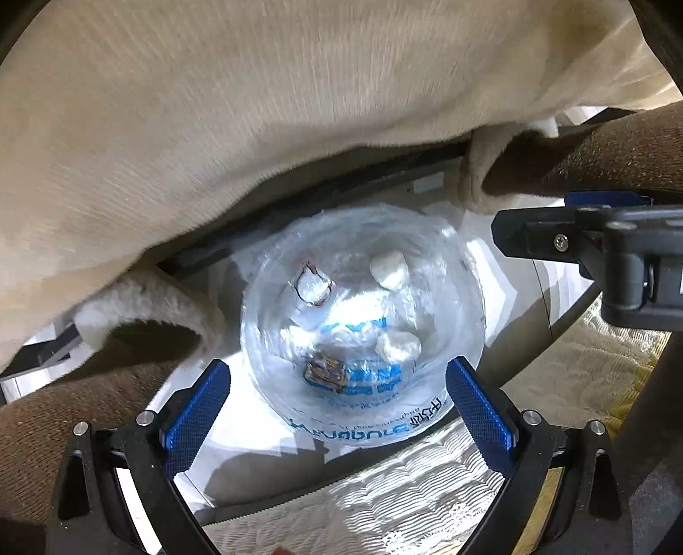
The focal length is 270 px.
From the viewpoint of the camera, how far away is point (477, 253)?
0.417 m

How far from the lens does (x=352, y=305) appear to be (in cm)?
36.3

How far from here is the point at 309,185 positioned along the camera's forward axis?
31.7cm

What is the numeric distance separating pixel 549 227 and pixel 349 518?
30.0cm

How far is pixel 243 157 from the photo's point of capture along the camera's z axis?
3.42 inches

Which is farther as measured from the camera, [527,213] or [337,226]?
[337,226]

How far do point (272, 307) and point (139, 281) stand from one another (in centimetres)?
14.8

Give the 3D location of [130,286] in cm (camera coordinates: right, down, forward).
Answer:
(-19.0, 0.6, 19.0)

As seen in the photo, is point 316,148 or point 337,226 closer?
point 316,148

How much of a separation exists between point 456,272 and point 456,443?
19.7cm

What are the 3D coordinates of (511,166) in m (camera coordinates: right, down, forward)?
(0.208, -0.138, 0.264)

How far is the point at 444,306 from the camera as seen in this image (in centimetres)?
31.6

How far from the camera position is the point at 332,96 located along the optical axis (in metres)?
0.073

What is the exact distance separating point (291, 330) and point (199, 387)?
25.8cm

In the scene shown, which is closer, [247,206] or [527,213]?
[527,213]

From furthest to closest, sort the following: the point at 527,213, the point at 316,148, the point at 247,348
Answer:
the point at 247,348, the point at 316,148, the point at 527,213

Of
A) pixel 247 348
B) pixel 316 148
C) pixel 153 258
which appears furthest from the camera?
pixel 153 258

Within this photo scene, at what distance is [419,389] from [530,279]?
0.326 metres

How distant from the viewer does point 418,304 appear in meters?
0.366

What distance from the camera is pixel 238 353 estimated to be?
14.78 inches

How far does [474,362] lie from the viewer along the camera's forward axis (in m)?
0.248

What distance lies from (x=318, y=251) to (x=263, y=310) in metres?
0.089

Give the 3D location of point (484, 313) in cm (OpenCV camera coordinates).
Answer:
(14.4, 3.5, 24.5)
